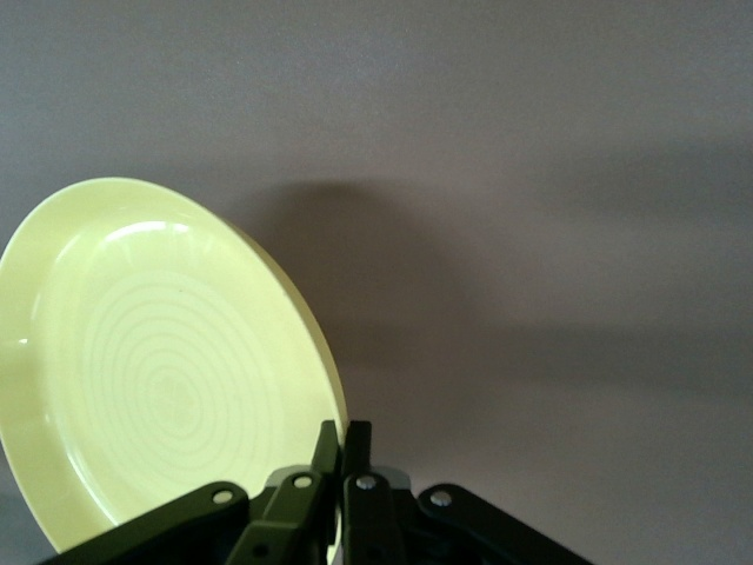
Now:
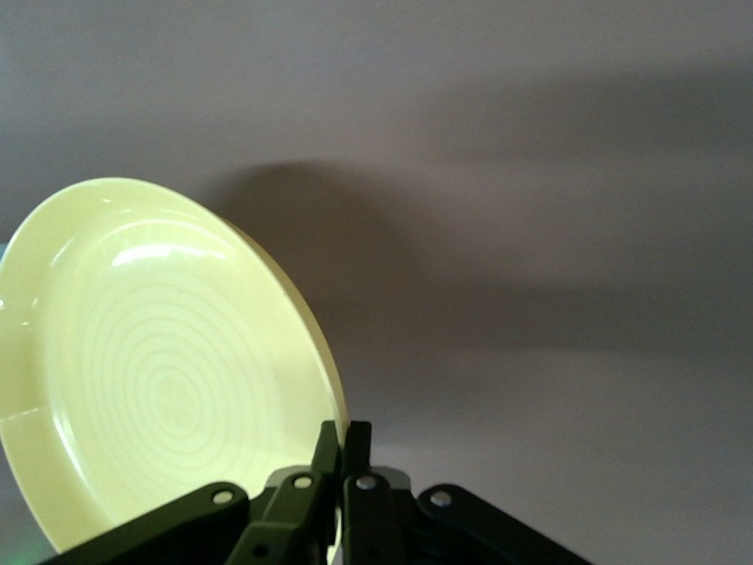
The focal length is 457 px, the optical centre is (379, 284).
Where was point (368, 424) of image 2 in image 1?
on the gripper
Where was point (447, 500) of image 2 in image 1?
on the gripper
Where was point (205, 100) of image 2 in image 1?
out of view
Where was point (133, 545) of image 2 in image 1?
on the gripper
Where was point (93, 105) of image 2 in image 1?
out of view
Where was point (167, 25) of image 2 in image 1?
out of view
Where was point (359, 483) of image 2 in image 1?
on the gripper
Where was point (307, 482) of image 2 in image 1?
on the gripper
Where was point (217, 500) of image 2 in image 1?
on the gripper
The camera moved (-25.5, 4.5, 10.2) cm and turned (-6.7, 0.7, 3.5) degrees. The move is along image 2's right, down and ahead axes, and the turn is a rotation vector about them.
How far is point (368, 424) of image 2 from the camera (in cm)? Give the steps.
Match in image 1: it moves with the camera, so can't triangulate
Depth by eye ≈ 15.8 cm
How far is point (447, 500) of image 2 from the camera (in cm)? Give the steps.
Match in image 1: it moves with the camera, so can't triangulate
Depth by eye ≈ 10.8 cm
